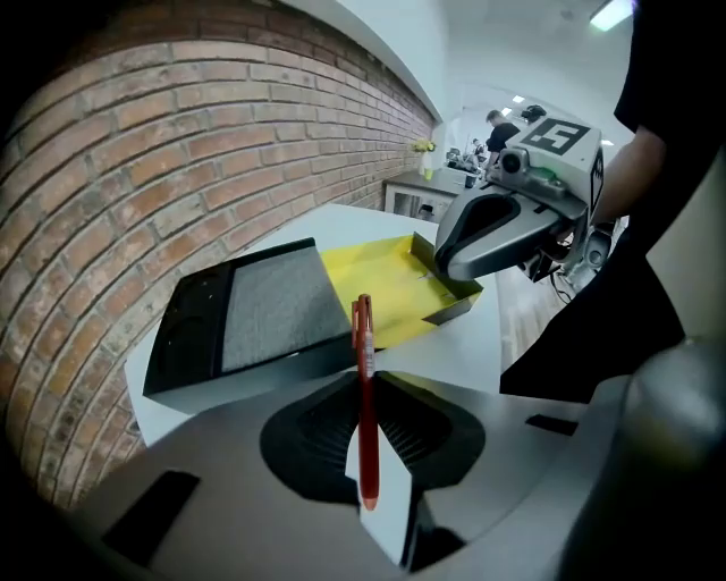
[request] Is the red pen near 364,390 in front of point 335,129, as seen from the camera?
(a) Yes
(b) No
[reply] a
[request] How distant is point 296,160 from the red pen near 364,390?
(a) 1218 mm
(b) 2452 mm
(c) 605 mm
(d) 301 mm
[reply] c
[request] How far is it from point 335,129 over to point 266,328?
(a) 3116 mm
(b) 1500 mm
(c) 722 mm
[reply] c
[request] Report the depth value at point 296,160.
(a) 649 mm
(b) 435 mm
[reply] b
